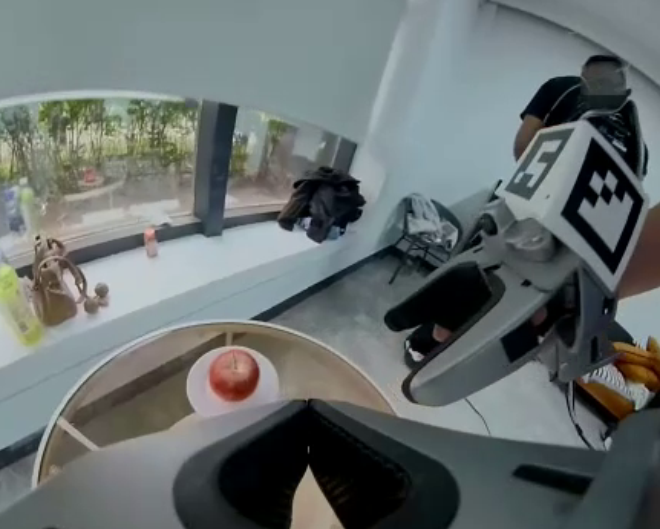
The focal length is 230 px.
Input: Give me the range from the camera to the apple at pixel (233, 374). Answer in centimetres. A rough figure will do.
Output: 31
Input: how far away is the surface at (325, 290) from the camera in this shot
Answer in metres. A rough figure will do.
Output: 1.64
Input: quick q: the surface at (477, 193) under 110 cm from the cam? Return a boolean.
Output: false
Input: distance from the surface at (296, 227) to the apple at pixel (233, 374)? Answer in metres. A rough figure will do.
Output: 1.07
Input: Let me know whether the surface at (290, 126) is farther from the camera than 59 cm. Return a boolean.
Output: true
